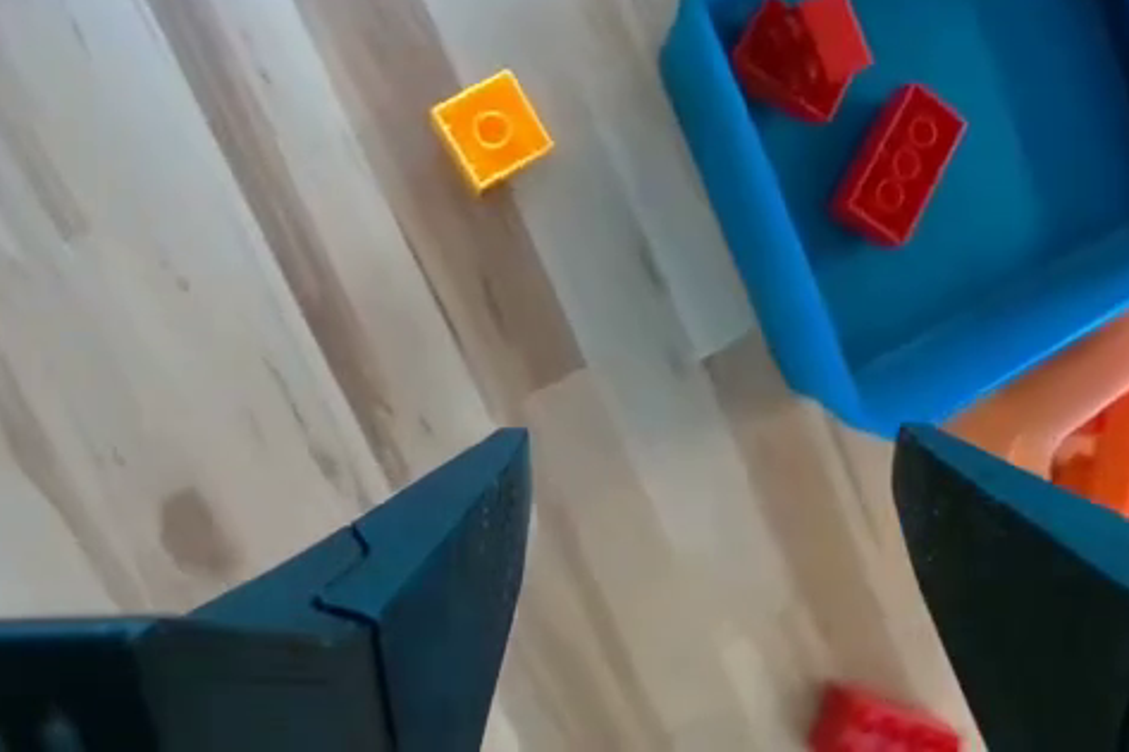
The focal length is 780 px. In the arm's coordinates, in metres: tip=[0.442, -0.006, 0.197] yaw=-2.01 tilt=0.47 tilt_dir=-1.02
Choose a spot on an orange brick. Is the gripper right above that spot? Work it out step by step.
Orange brick: at (485, 120)
Where the gripper would land: (533, 385)
Gap right in the image ~ -0.021 m
Gap up in the image ~ 0.097 m
Image right, in the arm's axes = (cos(yaw), sin(yaw)) = (cos(-2.01), sin(-2.01)) = (-0.425, -0.905)
Image up, in the arm's axes = (-sin(yaw), cos(yaw)) = (0.905, -0.425)
Move = gap right * image right + gap up * image up = -0.021 * (-0.425, -0.905) + 0.097 * (0.905, -0.425) = (0.097, -0.022) m
New position = tip + move = (0.442, -0.006) + (0.097, -0.022) = (0.539, -0.028) m
Length of the move = sqrt(0.097**2 + (-0.022)**2) = 0.099 m
Lined up (within 0.02 m)? 0.099 >= 0.02, so no
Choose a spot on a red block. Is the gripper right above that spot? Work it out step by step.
Red block: at (896, 175)
Where the gripper would land: (533, 385)
Gap right in the image ~ 0.154 m
Gap up in the image ~ 0.090 m
Image right, in the arm's axes = (cos(yaw), sin(yaw)) = (cos(-2.01), sin(-2.01)) = (-0.425, -0.905)
Image up, in the arm's axes = (-sin(yaw), cos(yaw)) = (0.905, -0.425)
Move = gap right * image right + gap up * image up = 0.154 * (-0.425, -0.905) + 0.090 * (0.905, -0.425) = (0.016, -0.178) m
New position = tip + move = (0.442, -0.006) + (0.016, -0.178) = (0.458, -0.184) m
Length of the move = sqrt(0.016**2 + (-0.178)**2) = 0.179 m
Lined up (within 0.02 m)? 0.179 >= 0.02, so no
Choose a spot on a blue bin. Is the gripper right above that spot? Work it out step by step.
Blue bin: at (1058, 3)
Where the gripper would land: (533, 385)
Gap right in the image ~ 0.265 m
Gap up in the image ~ 0.191 m
Image right, in the arm's axes = (cos(yaw), sin(yaw)) = (cos(-2.01), sin(-2.01)) = (-0.425, -0.905)
Image up, in the arm's axes = (-sin(yaw), cos(yaw)) = (0.905, -0.425)
Move = gap right * image right + gap up * image up = 0.265 * (-0.425, -0.905) + 0.191 * (0.905, -0.425) = (0.060, -0.321) m
New position = tip + move = (0.442, -0.006) + (0.060, -0.321) = (0.502, -0.327) m
Length of the move = sqrt(0.060**2 + (-0.321)**2) = 0.327 m
Lined up (within 0.02 m)? 0.327 >= 0.02, so no
